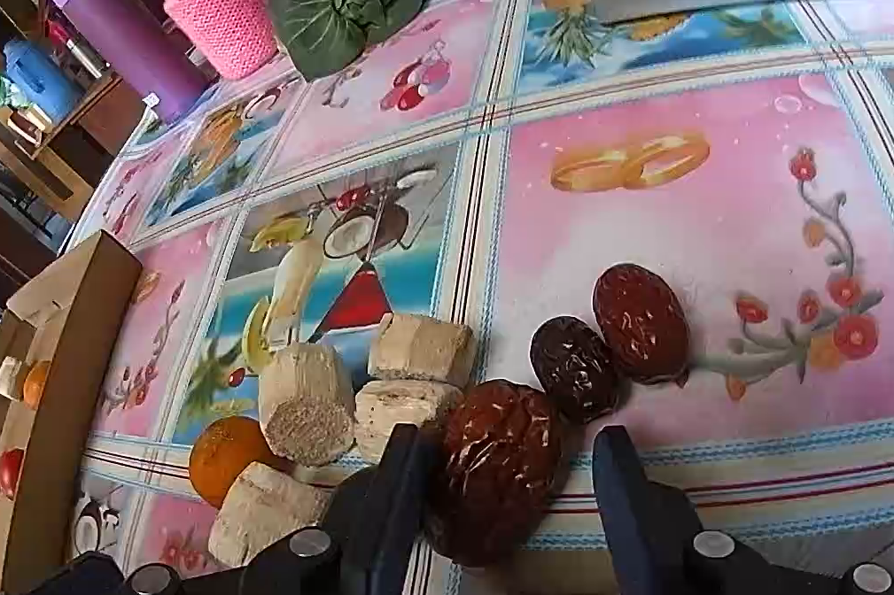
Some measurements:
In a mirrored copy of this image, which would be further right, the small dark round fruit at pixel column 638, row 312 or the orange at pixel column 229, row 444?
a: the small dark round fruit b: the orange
b: the orange
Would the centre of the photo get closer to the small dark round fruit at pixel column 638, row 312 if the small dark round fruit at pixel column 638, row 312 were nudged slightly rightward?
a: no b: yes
a: no
